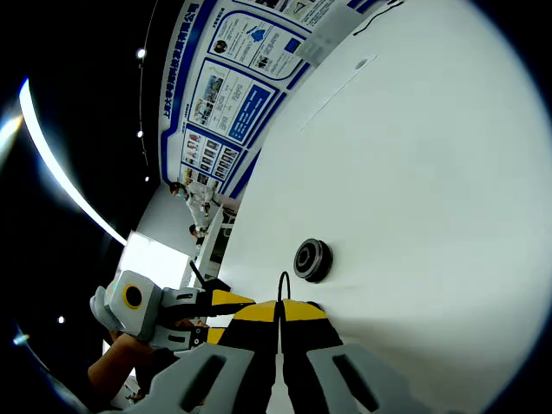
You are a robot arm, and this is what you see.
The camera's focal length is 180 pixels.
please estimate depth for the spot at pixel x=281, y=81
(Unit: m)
The spot at pixel x=281, y=81 sits about 1.80 meters away.
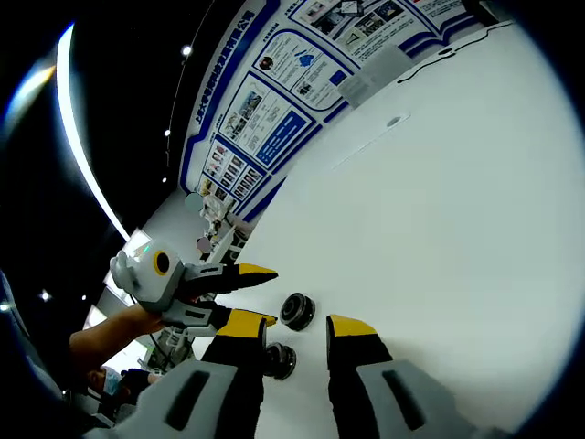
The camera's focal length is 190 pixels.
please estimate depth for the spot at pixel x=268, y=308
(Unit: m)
The spot at pixel x=268, y=308 sits about 0.29 meters away.
